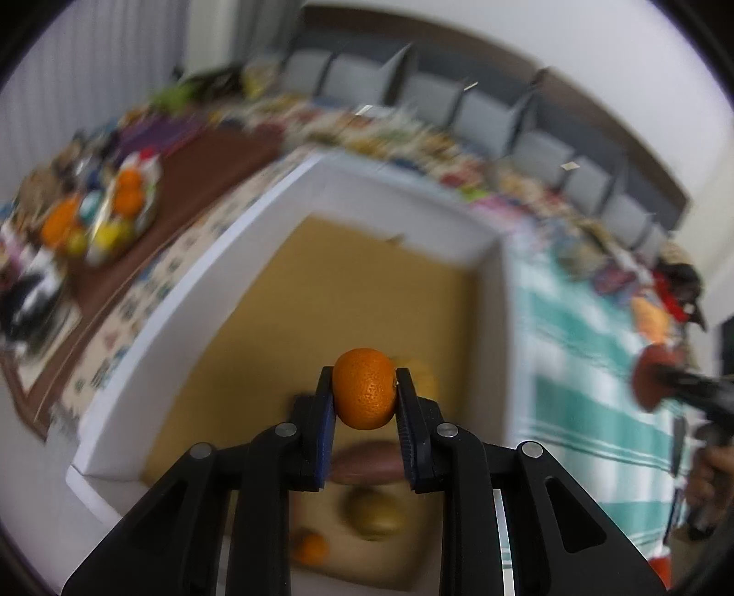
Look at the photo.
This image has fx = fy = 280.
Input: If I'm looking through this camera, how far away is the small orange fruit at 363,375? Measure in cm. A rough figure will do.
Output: 10 cm
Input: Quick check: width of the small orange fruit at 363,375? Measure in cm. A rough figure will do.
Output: 2 cm
